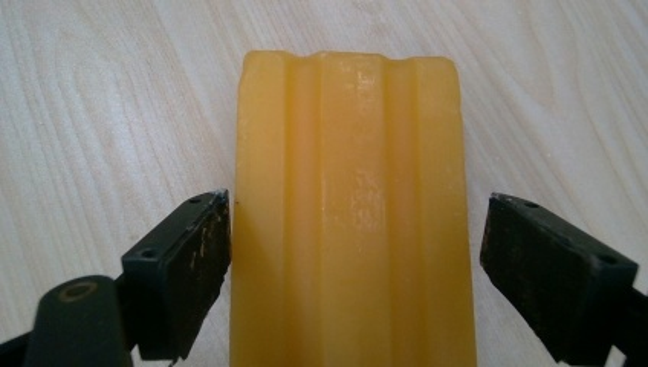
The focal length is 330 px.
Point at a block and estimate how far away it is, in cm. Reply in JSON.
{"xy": [352, 201], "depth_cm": 10.1}
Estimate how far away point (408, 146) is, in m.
0.106
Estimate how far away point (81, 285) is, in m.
0.061
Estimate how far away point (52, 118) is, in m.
0.126
